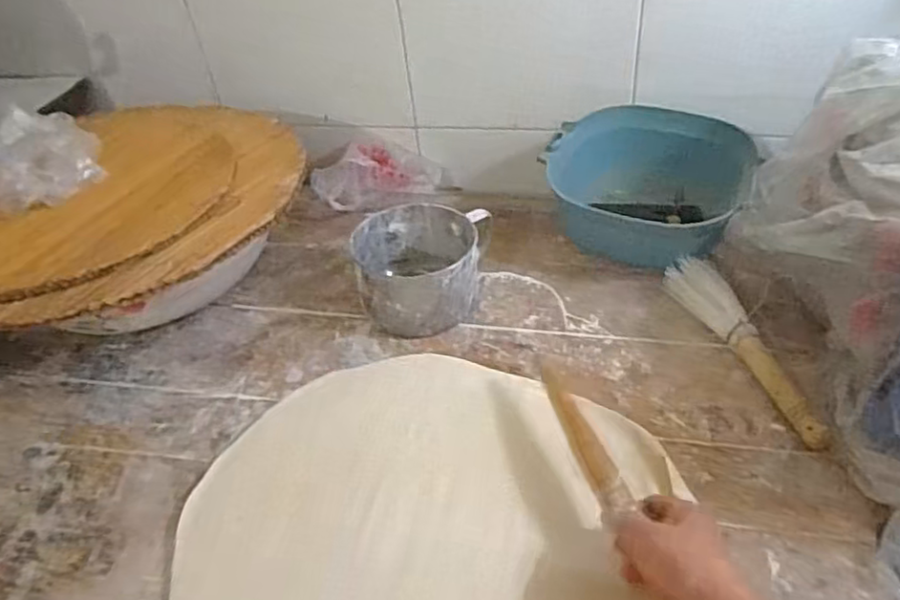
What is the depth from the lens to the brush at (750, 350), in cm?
68.6
